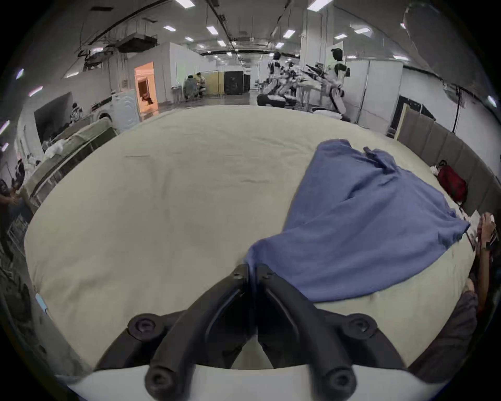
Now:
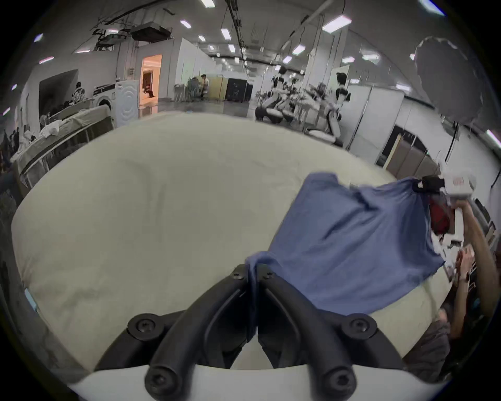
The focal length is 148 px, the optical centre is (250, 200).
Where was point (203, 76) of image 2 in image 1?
[199, 74]
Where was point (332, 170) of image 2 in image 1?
[343, 138]
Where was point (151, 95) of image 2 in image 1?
[150, 102]
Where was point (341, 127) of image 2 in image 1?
[346, 103]
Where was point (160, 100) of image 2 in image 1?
[160, 105]
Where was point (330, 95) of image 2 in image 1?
[330, 72]
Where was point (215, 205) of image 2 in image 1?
[225, 178]
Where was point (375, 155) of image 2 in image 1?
[384, 127]
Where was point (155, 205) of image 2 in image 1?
[162, 187]
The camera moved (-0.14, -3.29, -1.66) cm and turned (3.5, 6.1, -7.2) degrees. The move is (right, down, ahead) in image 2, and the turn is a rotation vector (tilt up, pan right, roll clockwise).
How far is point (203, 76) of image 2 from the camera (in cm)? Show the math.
In image 1: (199, 74)
Lens distortion: too large to triangulate
Depth by eye ≈ 500.9 cm
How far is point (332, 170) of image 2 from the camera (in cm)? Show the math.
In image 1: (343, 138)
Lens distortion: too large to triangulate
Depth by eye ≈ 49.0 cm
